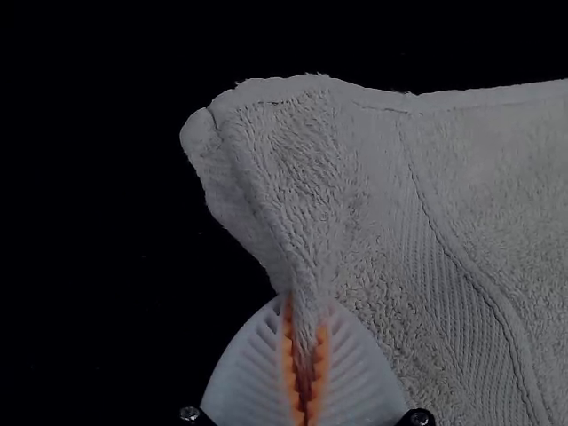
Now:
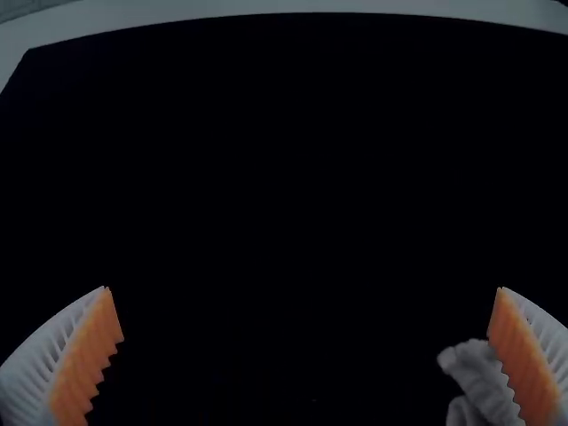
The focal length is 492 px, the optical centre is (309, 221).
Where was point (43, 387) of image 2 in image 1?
on the gripper
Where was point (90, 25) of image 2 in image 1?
out of view
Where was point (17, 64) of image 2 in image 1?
out of view
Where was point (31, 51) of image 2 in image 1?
out of view
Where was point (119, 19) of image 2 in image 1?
out of view
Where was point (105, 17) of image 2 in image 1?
out of view
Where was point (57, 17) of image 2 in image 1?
out of view
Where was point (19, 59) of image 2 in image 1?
out of view
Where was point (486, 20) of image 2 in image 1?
out of view
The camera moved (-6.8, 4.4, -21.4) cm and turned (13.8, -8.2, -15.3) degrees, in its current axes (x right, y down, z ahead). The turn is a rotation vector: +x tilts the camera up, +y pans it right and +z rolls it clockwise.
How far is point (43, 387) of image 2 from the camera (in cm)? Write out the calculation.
Same point in image 1: it moves with the camera, so can't triangulate
Depth by eye ~ 8.4 cm
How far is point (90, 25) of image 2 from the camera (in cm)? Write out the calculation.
Same point in image 1: out of view, so can't triangulate
Depth by eye ~ 64.2 cm
